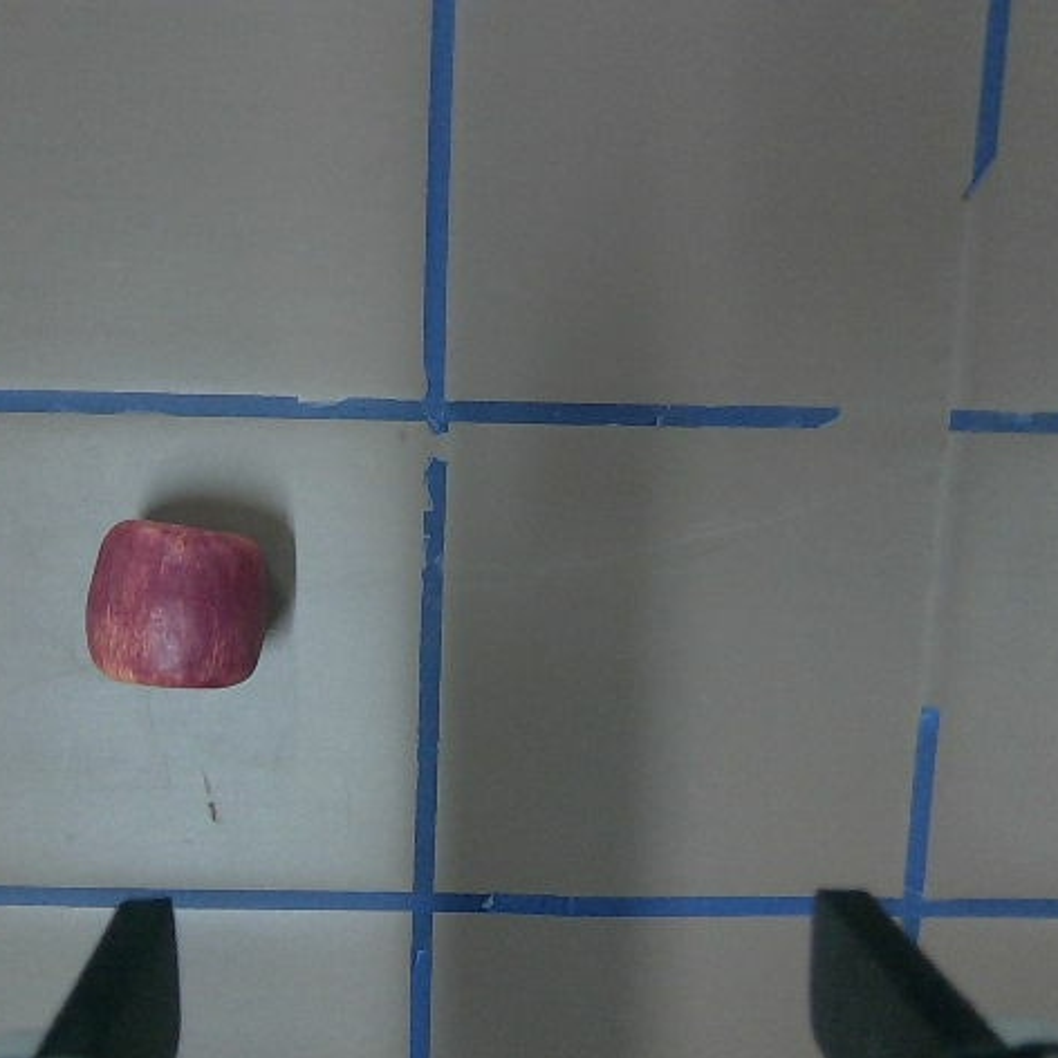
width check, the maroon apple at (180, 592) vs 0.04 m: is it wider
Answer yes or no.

Yes.

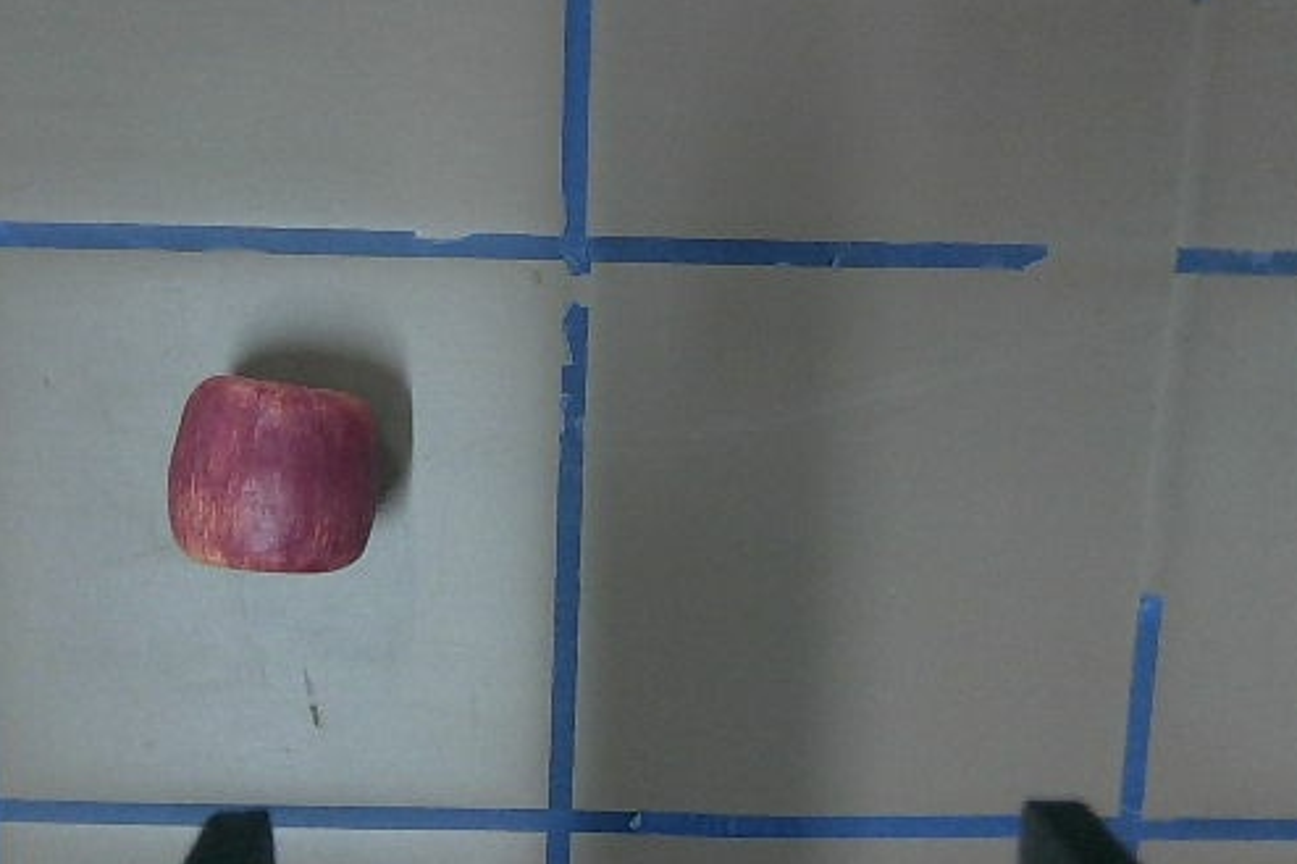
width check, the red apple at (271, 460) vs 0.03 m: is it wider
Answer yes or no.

Yes.

